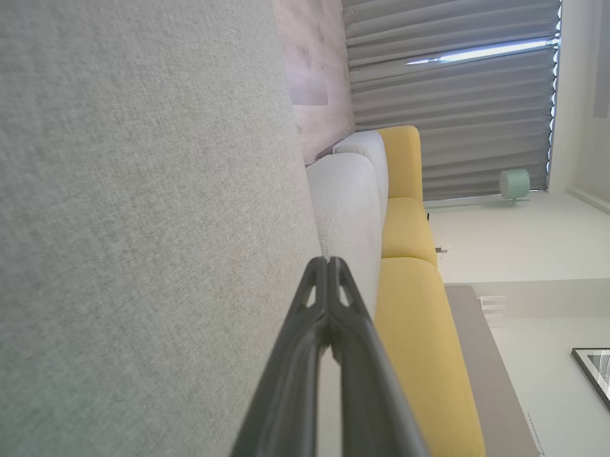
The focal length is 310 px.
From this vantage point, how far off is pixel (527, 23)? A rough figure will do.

roughly 279 centimeters

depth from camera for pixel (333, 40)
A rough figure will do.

roughly 260 centimeters

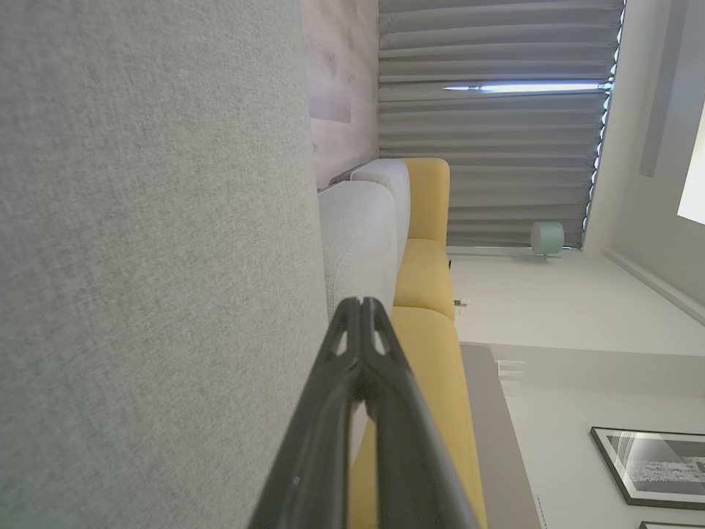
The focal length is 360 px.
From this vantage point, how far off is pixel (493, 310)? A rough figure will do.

roughly 235 centimeters

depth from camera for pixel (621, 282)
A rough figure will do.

roughly 272 centimeters

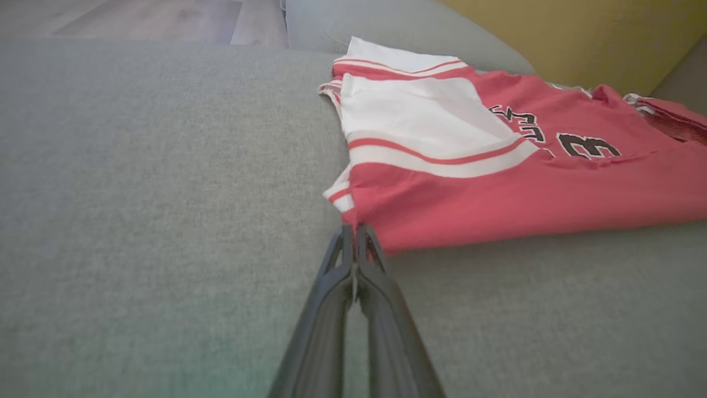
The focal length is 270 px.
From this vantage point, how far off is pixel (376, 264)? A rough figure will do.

roughly 8 centimeters

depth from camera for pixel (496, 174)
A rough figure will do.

roughly 16 centimeters

